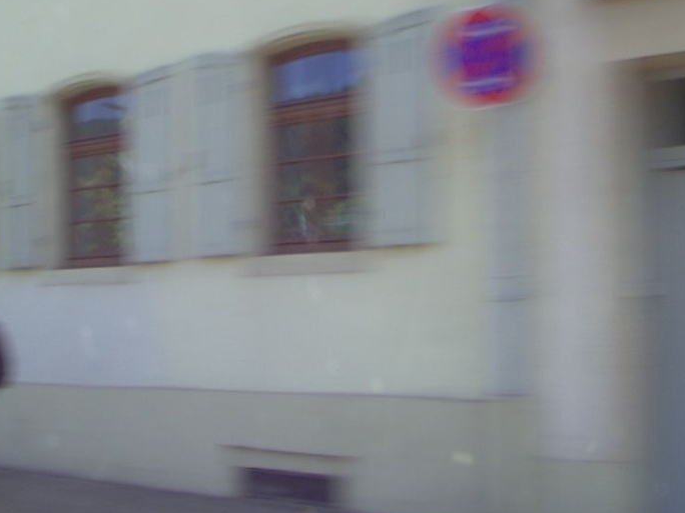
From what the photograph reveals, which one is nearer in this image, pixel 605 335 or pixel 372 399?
pixel 605 335

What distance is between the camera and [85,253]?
28.2ft

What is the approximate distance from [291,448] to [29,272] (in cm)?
303

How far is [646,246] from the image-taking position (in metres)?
6.20

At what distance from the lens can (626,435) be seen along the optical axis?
19.2 ft

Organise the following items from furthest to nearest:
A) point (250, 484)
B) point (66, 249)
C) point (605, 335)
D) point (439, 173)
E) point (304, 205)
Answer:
point (66, 249), point (304, 205), point (250, 484), point (439, 173), point (605, 335)

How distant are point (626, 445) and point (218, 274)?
3.13m

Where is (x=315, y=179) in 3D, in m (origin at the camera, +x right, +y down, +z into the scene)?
(-0.21, -0.53, 7.16)

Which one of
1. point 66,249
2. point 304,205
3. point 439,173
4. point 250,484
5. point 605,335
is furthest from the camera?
point 66,249

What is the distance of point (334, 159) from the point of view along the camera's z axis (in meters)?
8.40

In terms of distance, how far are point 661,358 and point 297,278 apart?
7.94ft

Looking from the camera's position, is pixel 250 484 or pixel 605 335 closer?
pixel 605 335

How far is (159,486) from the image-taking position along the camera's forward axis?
7.49 metres

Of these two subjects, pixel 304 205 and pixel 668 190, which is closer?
pixel 668 190

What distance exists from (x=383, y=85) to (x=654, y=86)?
1.66 m

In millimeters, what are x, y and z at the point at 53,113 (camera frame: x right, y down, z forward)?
(-2509, -1193, 8410)

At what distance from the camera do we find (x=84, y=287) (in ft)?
26.5

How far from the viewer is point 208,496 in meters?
7.19

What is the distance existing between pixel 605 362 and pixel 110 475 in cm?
400

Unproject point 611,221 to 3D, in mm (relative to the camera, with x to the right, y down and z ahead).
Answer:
(1549, -186, 5984)

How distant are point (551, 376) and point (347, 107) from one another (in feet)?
7.52

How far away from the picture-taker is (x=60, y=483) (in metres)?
7.77

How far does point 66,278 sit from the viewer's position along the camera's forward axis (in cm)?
819
